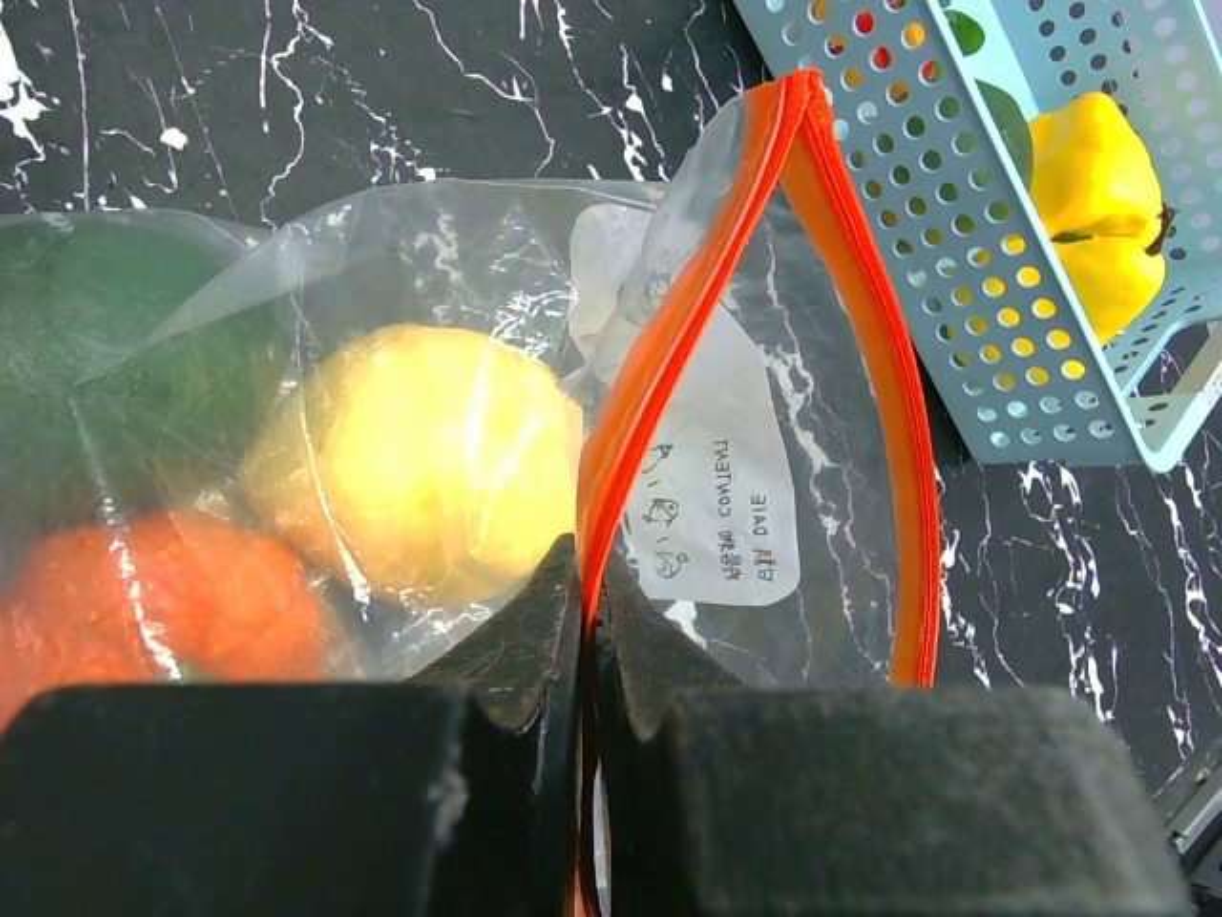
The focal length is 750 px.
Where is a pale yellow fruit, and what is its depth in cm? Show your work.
Location: (413, 469)
Edges: (353, 586), (499, 344)
Apparent span = √((499 - 353)² + (586 - 344)²) = 283 px
Actual span ≈ 7.4 cm
Depth = focal length × actual span / apparent span = 750 × 7.4 / 283 = 19.6 cm
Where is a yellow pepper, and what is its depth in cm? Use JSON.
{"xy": [1096, 195], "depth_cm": 34.6}
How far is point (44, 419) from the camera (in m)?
0.192
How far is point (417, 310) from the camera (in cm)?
24.7
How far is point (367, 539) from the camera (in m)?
0.188
